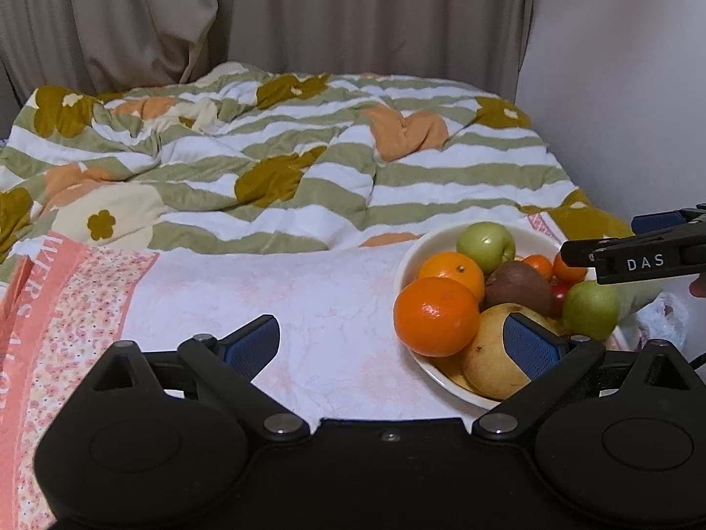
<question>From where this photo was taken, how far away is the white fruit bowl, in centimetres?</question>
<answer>35.8</answer>
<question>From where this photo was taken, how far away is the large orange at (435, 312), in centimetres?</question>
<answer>23.5</answer>
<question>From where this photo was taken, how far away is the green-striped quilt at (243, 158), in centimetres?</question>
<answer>75.0</answer>
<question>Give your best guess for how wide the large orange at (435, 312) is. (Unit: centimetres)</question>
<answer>5.9</answer>
